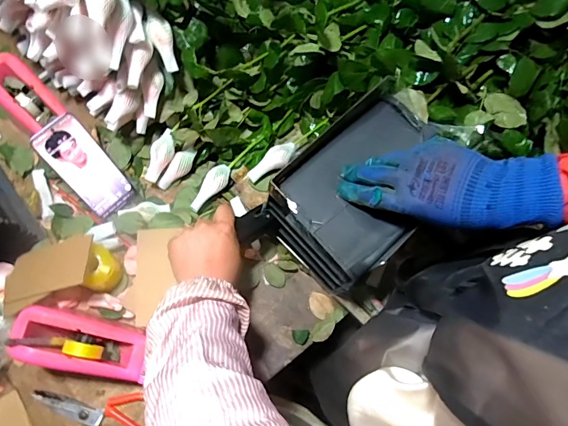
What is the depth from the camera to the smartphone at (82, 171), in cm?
58.5
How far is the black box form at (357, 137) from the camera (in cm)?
48.7
